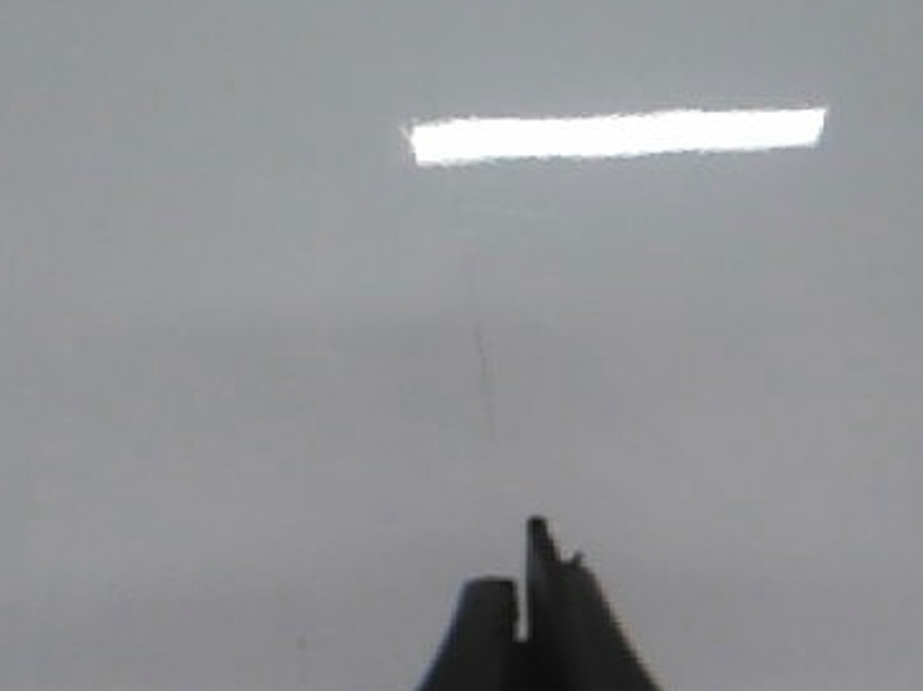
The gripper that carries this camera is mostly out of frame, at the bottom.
How far ahead of the fingertips is the whiteboard at (x=138, y=396), measured along the gripper's pointing direction in centimetres? Number only.
Answer:
18.7
The whiteboard at (x=138, y=396) — left of the gripper or not? Yes or no?
Answer:
Yes.
